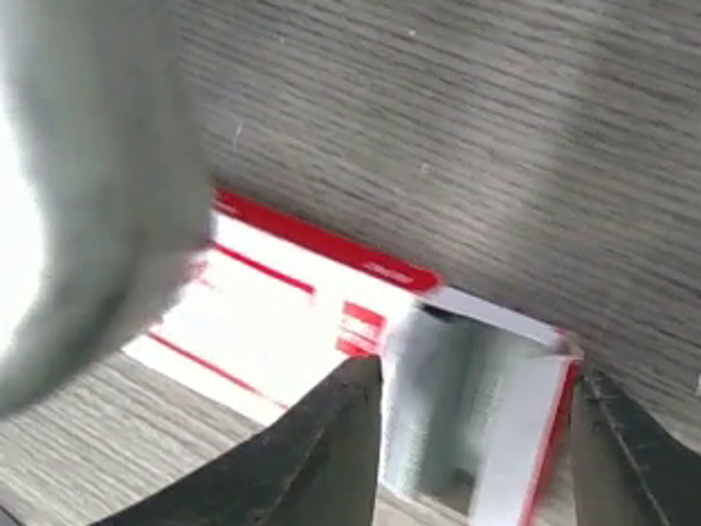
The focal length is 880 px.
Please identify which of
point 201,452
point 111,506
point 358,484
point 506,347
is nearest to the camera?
point 358,484

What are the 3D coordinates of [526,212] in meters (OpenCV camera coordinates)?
(0.030, -0.009, 0.149)

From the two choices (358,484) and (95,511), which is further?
(95,511)

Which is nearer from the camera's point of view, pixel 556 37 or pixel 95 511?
pixel 556 37

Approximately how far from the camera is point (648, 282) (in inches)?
5.47

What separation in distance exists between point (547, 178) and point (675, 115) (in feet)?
0.08

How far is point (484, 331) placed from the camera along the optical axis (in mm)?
154

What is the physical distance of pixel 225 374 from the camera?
18.5cm

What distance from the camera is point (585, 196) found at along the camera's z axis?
0.14 m

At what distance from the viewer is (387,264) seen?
165mm

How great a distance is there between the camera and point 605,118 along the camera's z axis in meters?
0.14

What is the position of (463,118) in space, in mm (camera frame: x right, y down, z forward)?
(20, -25, 152)

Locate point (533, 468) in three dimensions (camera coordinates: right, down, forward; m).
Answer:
(0.032, 0.036, 0.151)

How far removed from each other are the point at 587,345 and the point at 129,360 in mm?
113

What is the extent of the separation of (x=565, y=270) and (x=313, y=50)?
0.06 meters

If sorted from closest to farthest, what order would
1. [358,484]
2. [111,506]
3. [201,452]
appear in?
[358,484] < [201,452] < [111,506]

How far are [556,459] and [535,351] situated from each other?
2.2cm

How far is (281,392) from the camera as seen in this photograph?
17.7 centimetres

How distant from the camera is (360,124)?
16.4 cm

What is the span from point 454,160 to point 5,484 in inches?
6.62

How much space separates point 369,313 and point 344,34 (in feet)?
0.17

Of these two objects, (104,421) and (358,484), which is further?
(104,421)

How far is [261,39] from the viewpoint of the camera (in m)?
0.17
